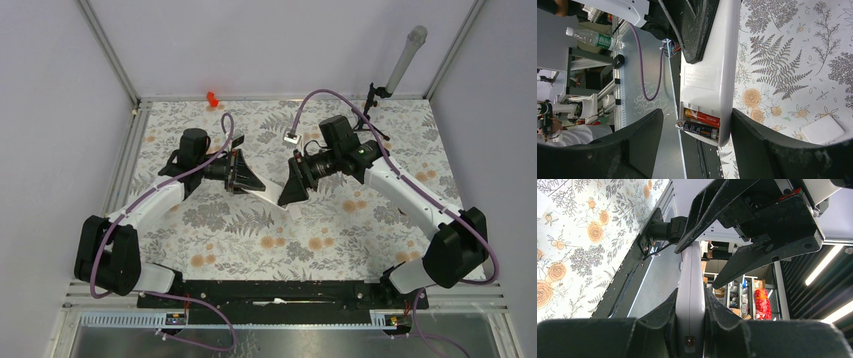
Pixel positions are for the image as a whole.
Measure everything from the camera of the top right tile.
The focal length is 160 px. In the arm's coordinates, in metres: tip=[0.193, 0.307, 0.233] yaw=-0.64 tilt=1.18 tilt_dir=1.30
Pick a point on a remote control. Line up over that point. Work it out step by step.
Remote control: at (712, 55)
Going straight down, the gripper lands at: (695, 111)
Error right in the image ≈ 0.029 m
Error up in the image ≈ 0.041 m
Image right, in the arm's axes = (cos(yaw), sin(yaw)) = (cos(-0.64), sin(-0.64)) = (0.802, -0.597)
Image up, in the arm's axes = (-sin(yaw), cos(yaw)) = (0.597, 0.802)
Move = error right · image right + error up · image up = 0.029 · (0.802, -0.597) + 0.041 · (0.597, 0.802) = (0.048, 0.016) m
Target = tip + move = (0.193, 0.307) + (0.048, 0.016) = (0.241, 0.323) m
Distance to move = √(0.048² + 0.016²) = 0.051 m
Already lined up (within 0.02 m)? 0.051 ≥ 0.02, so no
